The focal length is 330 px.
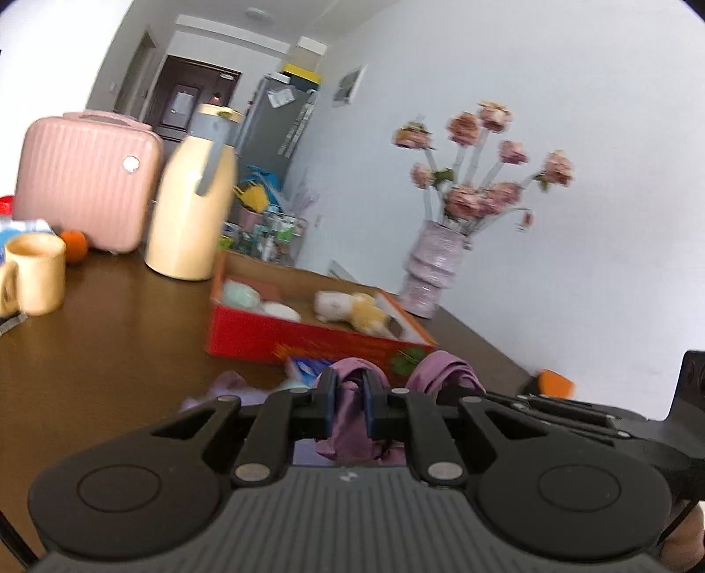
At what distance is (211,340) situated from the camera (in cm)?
37.1

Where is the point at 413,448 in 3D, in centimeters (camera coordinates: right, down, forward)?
(1.4, 3.5, 6.9)

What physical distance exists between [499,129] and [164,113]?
4.66m

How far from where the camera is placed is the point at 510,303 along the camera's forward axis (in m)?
0.84

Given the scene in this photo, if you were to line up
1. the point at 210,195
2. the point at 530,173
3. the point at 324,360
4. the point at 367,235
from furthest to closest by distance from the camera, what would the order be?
the point at 367,235
the point at 530,173
the point at 210,195
the point at 324,360

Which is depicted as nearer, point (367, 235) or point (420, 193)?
point (420, 193)

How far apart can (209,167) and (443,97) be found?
1182mm

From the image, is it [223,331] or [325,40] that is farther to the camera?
[325,40]

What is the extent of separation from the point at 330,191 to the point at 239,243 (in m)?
1.10

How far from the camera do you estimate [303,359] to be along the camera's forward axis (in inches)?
16.17

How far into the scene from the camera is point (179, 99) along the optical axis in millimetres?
3530

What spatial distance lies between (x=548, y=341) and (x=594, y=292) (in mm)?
174

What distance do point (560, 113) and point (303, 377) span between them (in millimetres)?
987

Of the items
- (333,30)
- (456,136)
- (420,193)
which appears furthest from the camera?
(333,30)

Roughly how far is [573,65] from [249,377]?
1.19 meters

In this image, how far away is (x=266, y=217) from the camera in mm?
2320

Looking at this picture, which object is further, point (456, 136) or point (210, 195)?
point (456, 136)

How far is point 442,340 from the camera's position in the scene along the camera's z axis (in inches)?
29.48

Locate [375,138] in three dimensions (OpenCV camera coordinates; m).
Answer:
(0.135, -0.864, 1.680)

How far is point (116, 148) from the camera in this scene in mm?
418

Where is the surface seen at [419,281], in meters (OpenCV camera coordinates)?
(0.175, -0.034, 0.828)

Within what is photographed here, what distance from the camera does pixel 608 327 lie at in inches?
22.76

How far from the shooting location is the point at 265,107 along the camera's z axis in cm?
266.0
